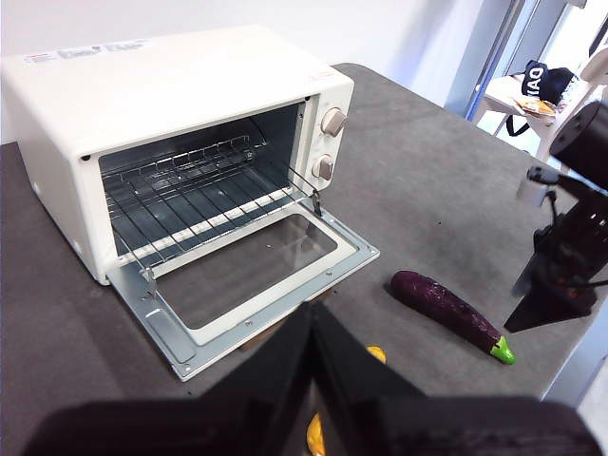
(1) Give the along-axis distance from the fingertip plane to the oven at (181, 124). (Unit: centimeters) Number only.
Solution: 33.1
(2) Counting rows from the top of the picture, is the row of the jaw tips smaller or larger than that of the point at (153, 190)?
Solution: Larger.
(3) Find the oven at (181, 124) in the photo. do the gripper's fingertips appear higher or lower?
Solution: Lower.
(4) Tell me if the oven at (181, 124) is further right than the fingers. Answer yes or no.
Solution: No.
